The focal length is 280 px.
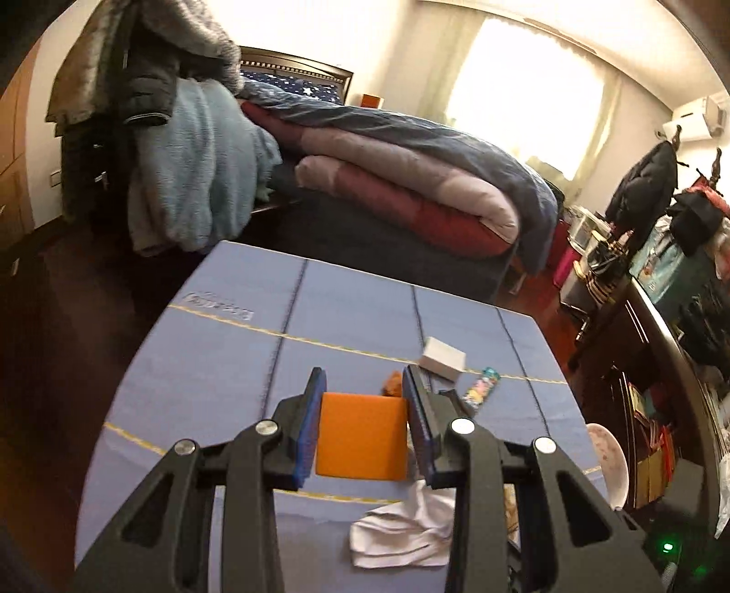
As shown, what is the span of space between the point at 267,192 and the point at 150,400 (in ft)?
2.130

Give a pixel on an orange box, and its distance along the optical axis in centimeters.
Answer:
(362,440), 8.9 centimeters

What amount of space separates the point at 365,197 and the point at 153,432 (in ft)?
1.860

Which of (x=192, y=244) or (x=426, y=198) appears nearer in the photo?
(x=192, y=244)

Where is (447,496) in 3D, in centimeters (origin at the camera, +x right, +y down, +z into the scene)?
(6.1, 14.6, 16.8)

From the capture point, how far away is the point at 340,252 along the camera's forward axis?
0.678 meters

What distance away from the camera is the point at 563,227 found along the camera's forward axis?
209.8cm

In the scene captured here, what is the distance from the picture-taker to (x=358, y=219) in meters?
0.621

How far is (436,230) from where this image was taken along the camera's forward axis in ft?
1.743

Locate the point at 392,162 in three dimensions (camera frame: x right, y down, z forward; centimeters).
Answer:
(5.5, -29.7, 53.7)

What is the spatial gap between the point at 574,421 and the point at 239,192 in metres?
0.719

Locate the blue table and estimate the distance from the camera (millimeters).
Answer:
[346,319], 331 millimeters

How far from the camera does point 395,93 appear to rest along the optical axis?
2.589 m

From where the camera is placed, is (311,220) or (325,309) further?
(311,220)

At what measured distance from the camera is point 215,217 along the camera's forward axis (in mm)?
475

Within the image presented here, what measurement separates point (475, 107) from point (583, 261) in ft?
6.330

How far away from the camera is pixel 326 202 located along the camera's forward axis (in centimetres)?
64.8

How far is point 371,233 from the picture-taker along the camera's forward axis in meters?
0.617

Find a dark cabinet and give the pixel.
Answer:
[661,388]

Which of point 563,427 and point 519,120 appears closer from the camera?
point 563,427
